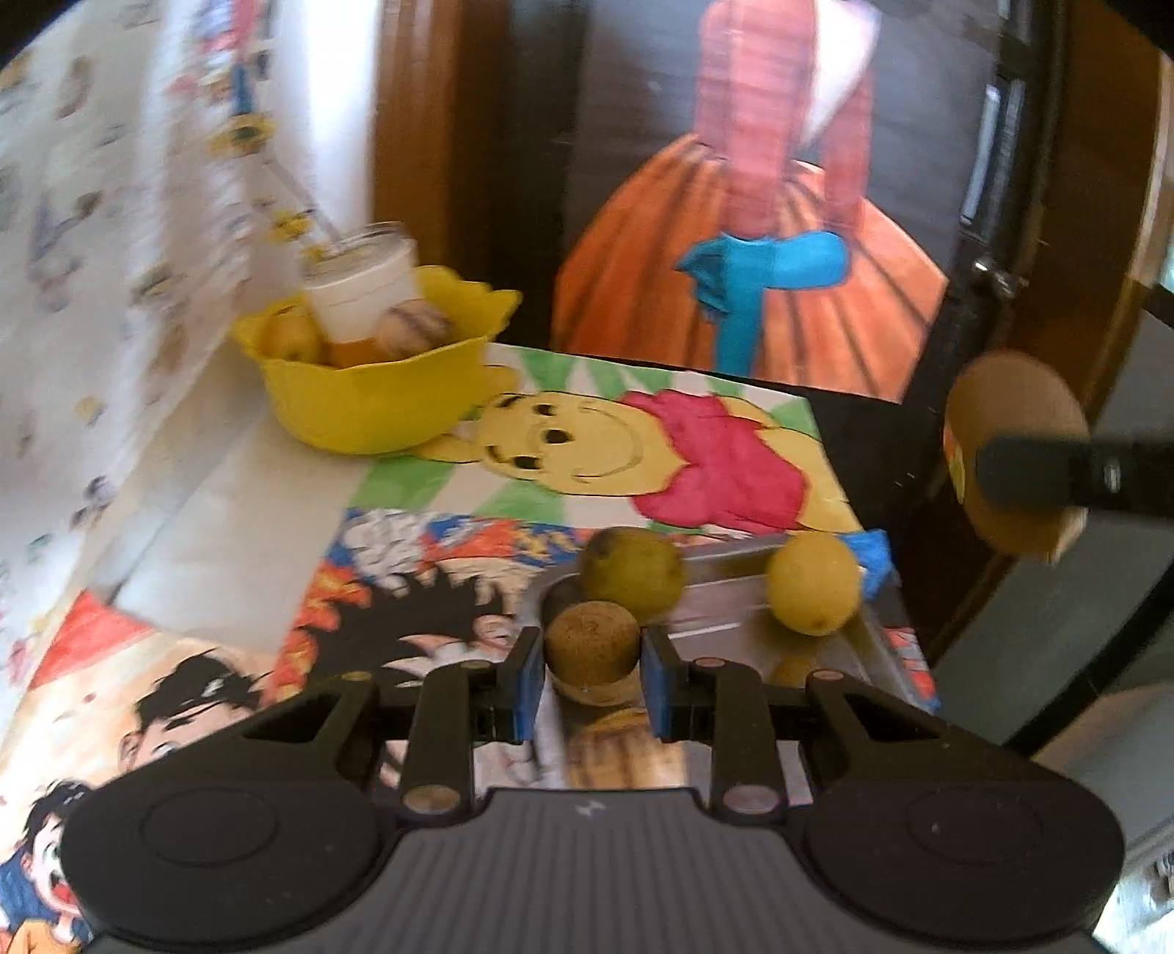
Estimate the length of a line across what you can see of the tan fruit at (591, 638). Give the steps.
Actual span: about 2.4 cm
Opposite edges: (591, 602), (591, 686)
Span in pixels = 686 - 602 = 84 px
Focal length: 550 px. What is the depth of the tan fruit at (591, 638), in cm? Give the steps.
Distance from the camera = focal length * actual span / span in pixels = 550 * 2.4 / 84 = 15.7 cm
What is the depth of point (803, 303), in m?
0.712
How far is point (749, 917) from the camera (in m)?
0.040
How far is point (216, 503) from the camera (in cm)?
32.5
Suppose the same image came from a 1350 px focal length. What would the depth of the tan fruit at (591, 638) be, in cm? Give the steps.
Distance from the camera = focal length * actual span / span in pixels = 1350 * 2.4 / 84 = 38.6 cm
